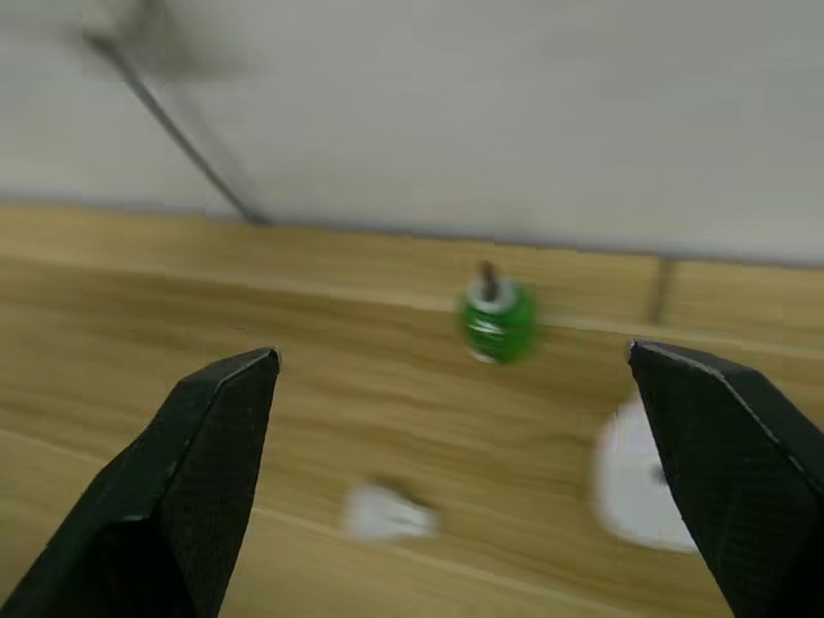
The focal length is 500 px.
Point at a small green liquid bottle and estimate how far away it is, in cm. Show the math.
Location: (496, 314)
Endpoints: (462, 298), (533, 339)
Apparent size = sqrt((533 - 462)^2 + (339 - 298)^2) = 82 px
Actual size: about 4.7 cm
Depth = focal length * actual size / apparent size = 500 * 4.7 / 82 = 28.7 cm
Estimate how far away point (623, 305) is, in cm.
28.8
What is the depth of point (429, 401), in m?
0.294
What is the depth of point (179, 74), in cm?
27.8
